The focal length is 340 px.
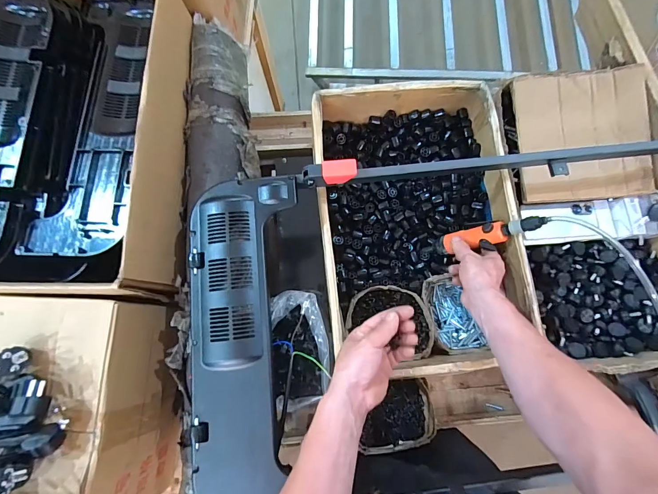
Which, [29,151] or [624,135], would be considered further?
[624,135]

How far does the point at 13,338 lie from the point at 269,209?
391mm

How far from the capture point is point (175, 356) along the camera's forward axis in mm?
548

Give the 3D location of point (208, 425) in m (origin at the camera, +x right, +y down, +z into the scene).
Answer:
(-0.162, 0.242, 0.483)

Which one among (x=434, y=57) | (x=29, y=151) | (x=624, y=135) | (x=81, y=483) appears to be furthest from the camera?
(x=434, y=57)

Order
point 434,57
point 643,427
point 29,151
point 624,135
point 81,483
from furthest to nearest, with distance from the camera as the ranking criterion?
point 434,57
point 624,135
point 29,151
point 81,483
point 643,427

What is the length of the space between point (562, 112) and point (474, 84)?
0.208 metres

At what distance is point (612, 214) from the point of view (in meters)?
0.671

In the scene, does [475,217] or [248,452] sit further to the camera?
[475,217]

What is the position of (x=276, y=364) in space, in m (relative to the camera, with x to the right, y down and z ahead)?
(-0.085, 0.195, 0.582)

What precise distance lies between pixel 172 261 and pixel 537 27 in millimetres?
2067

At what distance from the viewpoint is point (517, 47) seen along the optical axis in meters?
1.679

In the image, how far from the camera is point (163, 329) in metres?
0.612

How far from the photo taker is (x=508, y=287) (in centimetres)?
62.0

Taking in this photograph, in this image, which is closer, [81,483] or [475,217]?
[81,483]

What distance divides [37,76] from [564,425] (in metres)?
0.889

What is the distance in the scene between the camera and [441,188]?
689 millimetres

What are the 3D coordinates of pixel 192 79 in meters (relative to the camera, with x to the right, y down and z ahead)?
(-0.253, -0.312, 0.636)

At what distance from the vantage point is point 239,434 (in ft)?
1.584

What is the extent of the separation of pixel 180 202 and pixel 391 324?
1.387 feet

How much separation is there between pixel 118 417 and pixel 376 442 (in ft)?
1.419

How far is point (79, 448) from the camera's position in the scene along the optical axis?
47.3cm

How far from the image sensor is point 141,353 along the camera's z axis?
555 mm
